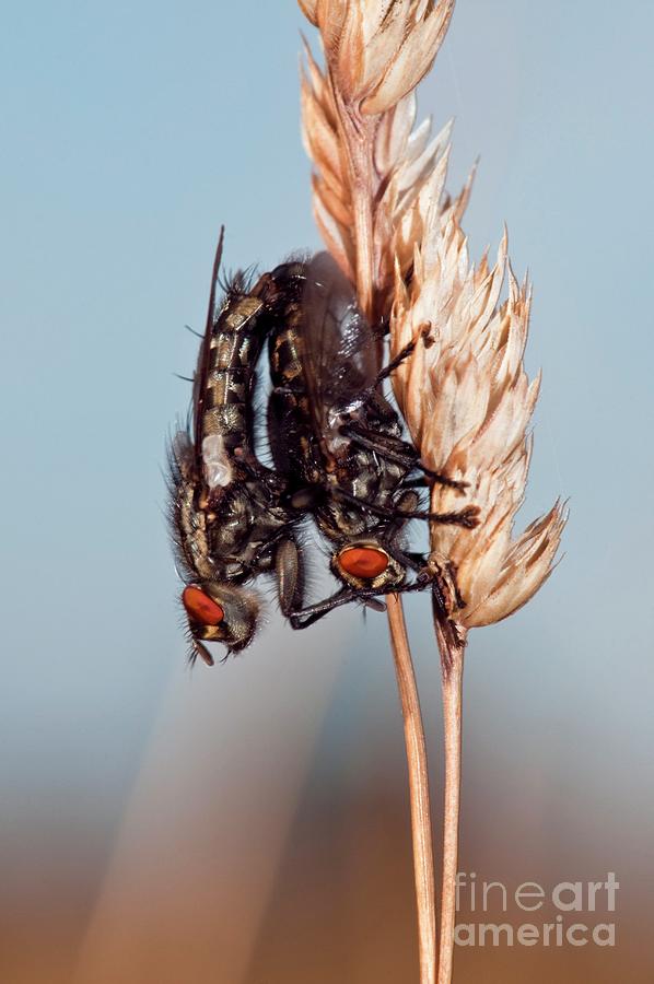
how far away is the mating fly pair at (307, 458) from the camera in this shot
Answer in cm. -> It's about 4.4 cm away.
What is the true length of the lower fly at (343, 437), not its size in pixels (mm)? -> Looks like 10 mm.
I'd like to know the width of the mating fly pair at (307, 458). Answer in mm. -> Around 9 mm across.
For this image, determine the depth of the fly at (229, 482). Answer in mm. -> That's 44 mm.
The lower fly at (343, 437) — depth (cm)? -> 4.2 cm or so.
